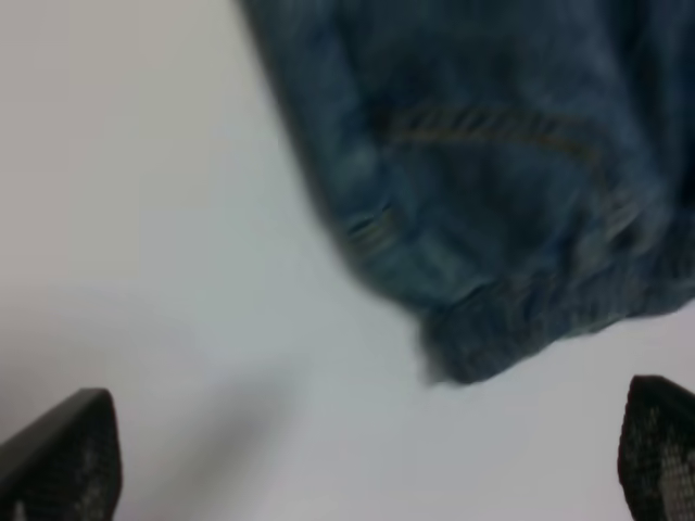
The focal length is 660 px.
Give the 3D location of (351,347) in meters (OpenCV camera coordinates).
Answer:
(0.000, 0.033, 0.249)

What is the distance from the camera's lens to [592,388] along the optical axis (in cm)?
35.3

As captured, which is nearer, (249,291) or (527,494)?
(249,291)

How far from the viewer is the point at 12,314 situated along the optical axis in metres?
0.179

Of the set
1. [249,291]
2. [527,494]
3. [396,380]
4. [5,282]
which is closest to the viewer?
[5,282]

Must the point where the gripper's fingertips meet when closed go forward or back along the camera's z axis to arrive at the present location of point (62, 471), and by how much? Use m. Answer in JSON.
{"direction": "back", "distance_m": 0.021}

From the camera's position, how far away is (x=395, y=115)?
0.195 meters

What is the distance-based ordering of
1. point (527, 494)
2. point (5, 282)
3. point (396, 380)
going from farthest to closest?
1. point (527, 494)
2. point (396, 380)
3. point (5, 282)

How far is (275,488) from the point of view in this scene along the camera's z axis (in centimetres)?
26.1

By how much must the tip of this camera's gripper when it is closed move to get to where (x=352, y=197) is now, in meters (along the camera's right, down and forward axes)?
(-0.002, -0.050, 0.085)

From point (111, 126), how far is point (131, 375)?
0.257 ft

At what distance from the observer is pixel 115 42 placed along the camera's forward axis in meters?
0.163

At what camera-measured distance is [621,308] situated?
0.277m

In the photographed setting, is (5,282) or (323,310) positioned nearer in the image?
(5,282)

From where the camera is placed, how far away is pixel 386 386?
268mm

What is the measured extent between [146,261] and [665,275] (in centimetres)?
21.7

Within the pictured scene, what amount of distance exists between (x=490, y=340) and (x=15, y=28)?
7.36 inches

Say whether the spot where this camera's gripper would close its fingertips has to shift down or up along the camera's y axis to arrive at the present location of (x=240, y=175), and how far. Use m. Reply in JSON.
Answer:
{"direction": "up", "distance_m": 0.055}

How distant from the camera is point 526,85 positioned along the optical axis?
0.187 m

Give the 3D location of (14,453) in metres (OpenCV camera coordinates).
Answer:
(-0.046, 0.027, 0.092)

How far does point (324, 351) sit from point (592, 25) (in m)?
0.138

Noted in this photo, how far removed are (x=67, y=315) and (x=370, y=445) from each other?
0.142 metres

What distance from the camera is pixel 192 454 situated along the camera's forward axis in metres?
0.232

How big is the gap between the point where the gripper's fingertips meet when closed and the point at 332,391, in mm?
136

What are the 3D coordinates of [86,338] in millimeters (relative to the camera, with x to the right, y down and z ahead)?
(-77, 22, 193)

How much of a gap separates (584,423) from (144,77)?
29.8 cm

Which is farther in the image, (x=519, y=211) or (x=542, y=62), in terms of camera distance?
(x=519, y=211)
